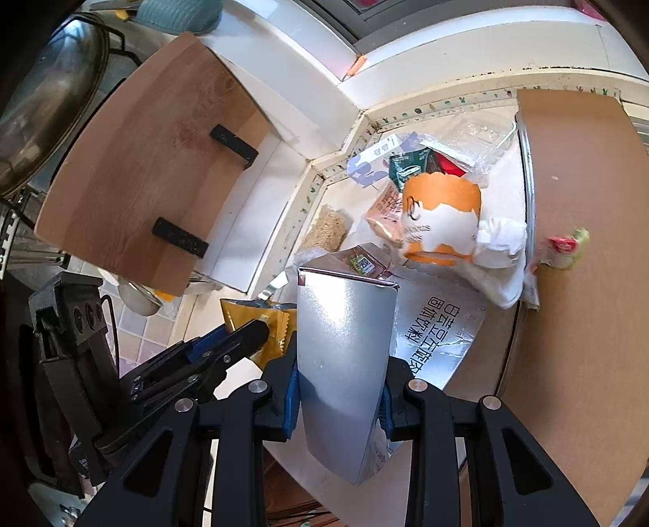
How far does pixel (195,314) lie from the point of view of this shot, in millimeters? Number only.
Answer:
687
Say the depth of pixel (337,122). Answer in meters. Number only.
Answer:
0.336
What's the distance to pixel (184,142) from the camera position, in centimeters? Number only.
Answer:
22.5
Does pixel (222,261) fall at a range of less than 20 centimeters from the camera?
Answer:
no
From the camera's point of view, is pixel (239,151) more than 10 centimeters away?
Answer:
yes
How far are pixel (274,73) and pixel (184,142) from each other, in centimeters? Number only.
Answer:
15.7
